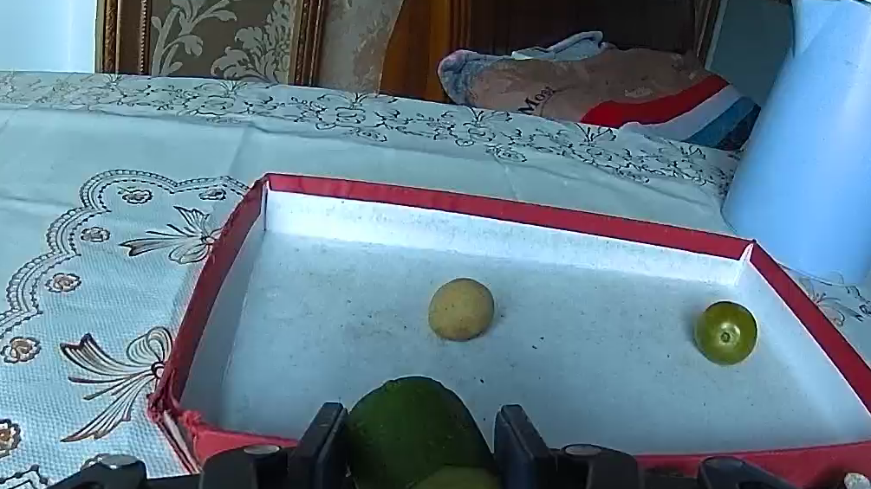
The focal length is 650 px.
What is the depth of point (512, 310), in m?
0.331
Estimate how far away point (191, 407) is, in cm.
21.0
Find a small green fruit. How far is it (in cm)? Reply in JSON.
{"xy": [725, 331], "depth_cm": 30.4}
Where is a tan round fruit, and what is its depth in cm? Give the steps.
Pixel: (461, 309)
Endpoints: (428, 309), (495, 309)
Apparent size = 495 - 428 = 67 px
True size ≈ 3.1 cm
Depth = focal length × true size / apparent size = 650 × 3.1 / 67 = 30.1 cm
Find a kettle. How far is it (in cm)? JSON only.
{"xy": [836, 130], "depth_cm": 42.1}
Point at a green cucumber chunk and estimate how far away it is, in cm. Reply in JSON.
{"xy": [425, 463], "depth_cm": 12.5}
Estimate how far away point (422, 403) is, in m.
0.139
